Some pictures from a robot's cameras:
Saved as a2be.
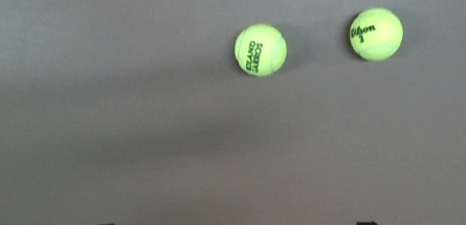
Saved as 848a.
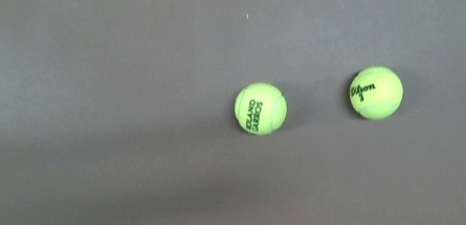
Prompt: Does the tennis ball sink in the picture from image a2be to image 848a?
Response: yes

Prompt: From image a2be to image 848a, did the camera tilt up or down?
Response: up

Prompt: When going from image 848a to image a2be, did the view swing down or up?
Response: down

